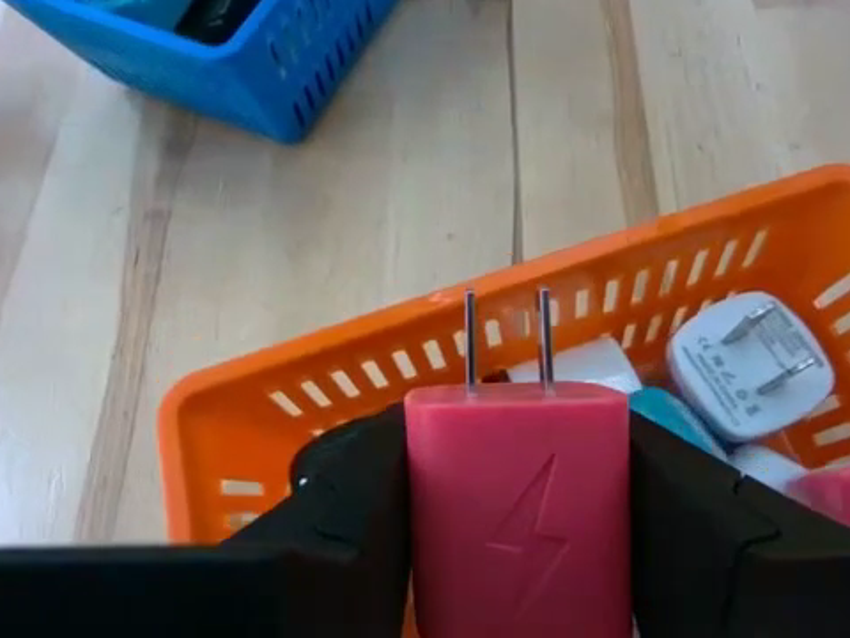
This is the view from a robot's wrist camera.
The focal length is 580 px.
If a depth map placed the pink plug-like block at <517, 445> at the distance where the white plug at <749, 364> really is, would the mapped distance for the pink plug-like block at <517, 445> be too high or too low? Too high.
A vertical partition drawn in the image halfway between the pink plug-like block at <517, 445> and the white plug splits the picture in two. Which part holds the pink plug-like block at <517, 445>: right or left? Left.
Suppose a robot labels objects in order along a horizontal pass, and the pink plug-like block at <517, 445> gets an earlier label than the white plug. Did it start at the left or right? Left.
Would the white plug need a longer hook than the pink plug-like block at <517, 445> to pull it in to the camera? Yes.
Would cropping away the left half of the photo leave the part of the orange basket at <813, 240> in it? Yes.
